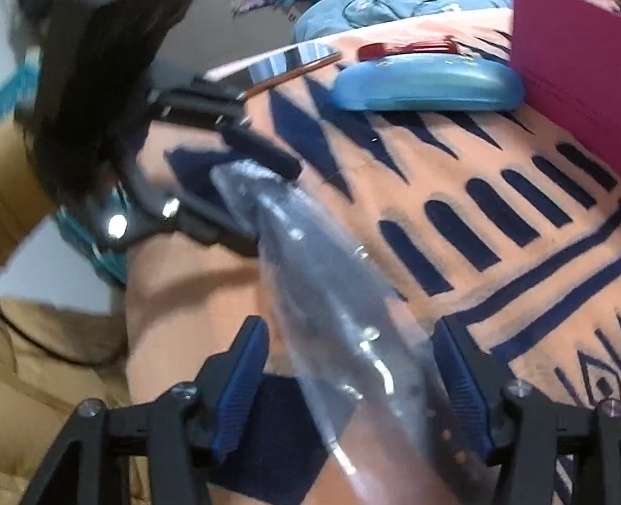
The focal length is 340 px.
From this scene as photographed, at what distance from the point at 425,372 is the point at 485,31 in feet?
1.414

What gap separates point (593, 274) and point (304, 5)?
2264 mm

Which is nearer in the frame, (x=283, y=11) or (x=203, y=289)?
(x=203, y=289)

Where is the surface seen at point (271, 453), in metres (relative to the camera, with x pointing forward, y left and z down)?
(0.119, 0.017, 0.080)

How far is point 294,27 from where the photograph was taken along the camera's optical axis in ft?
3.080

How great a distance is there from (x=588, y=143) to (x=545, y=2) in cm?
10.7

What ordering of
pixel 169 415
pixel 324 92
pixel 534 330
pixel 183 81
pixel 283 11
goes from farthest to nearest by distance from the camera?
pixel 283 11
pixel 324 92
pixel 183 81
pixel 534 330
pixel 169 415

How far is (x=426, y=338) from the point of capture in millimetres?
127

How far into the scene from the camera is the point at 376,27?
1.250 ft

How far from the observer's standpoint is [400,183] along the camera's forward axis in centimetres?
19.1

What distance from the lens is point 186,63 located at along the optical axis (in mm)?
1834

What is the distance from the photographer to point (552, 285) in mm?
130

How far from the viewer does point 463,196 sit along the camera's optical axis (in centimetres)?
17.4

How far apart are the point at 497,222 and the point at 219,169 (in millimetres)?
166

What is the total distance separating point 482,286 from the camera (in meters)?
0.140

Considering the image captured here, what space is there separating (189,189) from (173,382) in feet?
0.453

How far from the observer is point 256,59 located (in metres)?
0.372

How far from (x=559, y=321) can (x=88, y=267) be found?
1.208 metres

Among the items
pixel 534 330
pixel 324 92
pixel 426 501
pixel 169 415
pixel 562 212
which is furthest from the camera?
pixel 324 92

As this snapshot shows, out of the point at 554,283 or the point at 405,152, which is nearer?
the point at 554,283

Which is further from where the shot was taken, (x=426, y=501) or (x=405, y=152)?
(x=405, y=152)

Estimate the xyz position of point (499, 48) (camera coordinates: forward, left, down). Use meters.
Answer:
(0.289, -0.208, -0.231)

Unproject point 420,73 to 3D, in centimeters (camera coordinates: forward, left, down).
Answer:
(21.0, -7.6, -12.8)
